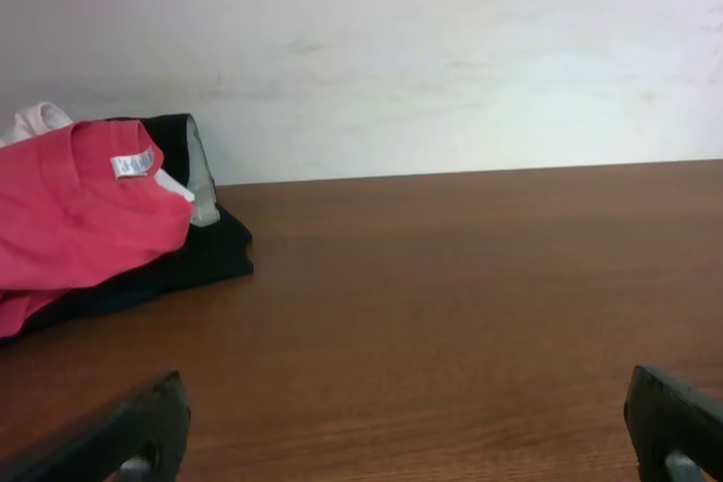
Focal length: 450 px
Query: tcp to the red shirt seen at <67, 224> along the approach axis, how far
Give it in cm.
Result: 24.2 cm.
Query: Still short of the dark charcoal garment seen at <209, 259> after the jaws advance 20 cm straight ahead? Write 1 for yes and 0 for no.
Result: 1
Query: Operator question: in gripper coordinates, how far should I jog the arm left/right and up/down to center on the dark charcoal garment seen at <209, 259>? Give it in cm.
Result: 18.9 cm left / 13.7 cm down.
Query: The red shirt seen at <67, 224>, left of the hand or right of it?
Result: Left.
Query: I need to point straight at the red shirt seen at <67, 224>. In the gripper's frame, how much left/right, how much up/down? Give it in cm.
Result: 26.6 cm left / 7.5 cm down.
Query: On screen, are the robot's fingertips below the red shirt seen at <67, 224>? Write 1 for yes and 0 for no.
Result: 1.
